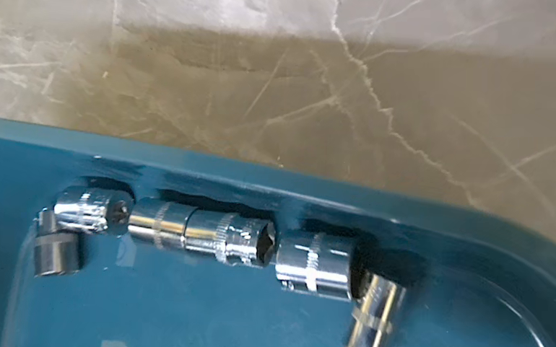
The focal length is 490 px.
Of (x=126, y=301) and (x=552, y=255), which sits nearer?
(x=552, y=255)

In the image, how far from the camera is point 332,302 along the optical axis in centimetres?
17.0

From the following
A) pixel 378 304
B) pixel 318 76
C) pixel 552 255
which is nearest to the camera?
pixel 552 255

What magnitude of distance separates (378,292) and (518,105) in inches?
2.87

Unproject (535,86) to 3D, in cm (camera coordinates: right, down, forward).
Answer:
(8.4, -2.6, 15.6)

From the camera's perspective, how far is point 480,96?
0.162 m

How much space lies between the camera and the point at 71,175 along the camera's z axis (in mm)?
194

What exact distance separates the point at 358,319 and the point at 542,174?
0.073 m

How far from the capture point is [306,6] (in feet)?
0.617

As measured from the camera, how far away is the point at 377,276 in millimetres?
155

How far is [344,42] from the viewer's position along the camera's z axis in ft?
0.595

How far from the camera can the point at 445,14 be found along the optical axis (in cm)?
16.9

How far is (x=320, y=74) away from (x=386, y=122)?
31mm

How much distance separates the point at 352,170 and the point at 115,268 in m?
0.106

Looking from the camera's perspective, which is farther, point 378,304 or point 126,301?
point 126,301

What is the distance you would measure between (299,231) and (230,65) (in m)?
0.073

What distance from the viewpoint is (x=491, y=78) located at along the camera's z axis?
6.36 inches

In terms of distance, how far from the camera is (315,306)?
0.566ft

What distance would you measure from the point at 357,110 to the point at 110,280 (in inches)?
4.73

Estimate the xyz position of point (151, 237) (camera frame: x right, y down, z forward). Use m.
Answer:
(-0.046, 0.022, 0.181)

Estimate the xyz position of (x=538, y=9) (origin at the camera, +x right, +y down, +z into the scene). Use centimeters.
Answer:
(8.5, -5.0, 15.8)

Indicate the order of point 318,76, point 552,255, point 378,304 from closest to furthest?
1. point 552,255
2. point 378,304
3. point 318,76
